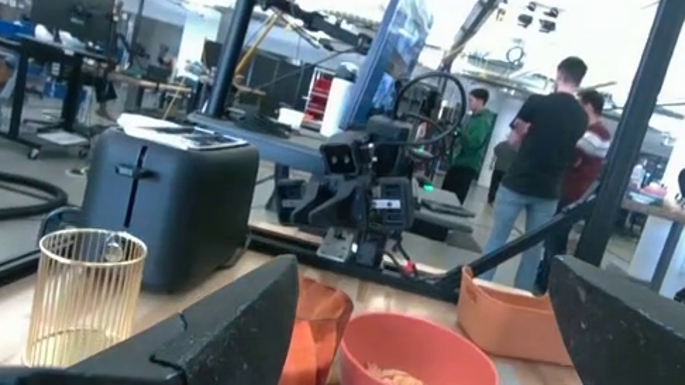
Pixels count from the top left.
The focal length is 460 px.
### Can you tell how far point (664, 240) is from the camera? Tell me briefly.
Seen from the camera, point (664, 240) lies at a depth of 346.2 cm.

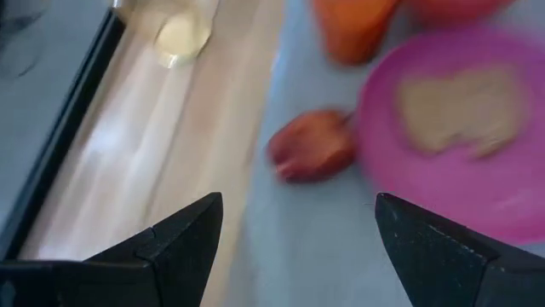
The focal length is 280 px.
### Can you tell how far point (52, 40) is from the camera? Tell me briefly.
Seen from the camera, point (52, 40) lies at a depth of 162.8 cm.

